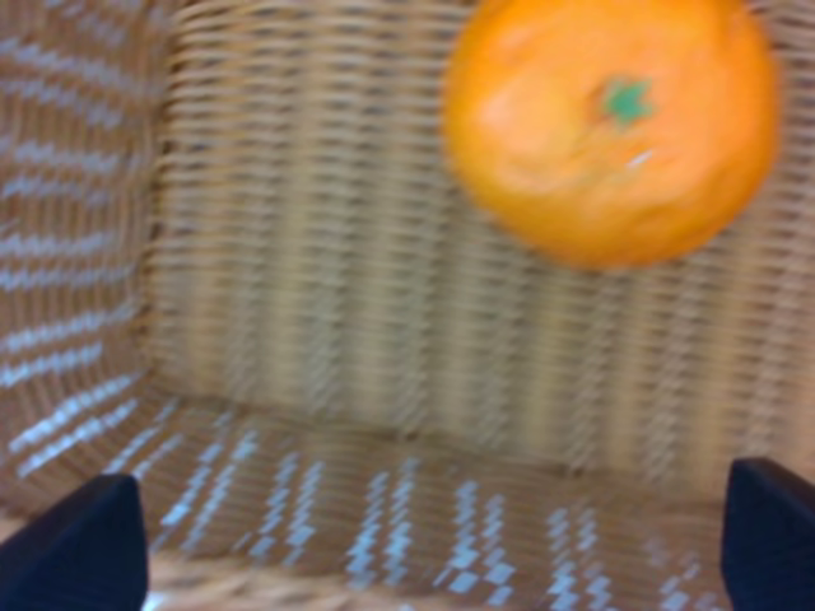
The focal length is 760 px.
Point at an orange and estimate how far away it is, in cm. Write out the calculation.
Location: (613, 126)
Edge pixels: (443, 133), (774, 133)
Apparent span = 774 - 443 = 331 px
Physical span: about 6.7 cm
Depth = focal length * physical span / apparent span = 760 * 6.7 / 331 = 15.4 cm
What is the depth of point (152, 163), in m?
0.215
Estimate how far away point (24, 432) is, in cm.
18.1
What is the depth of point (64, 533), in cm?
9.7
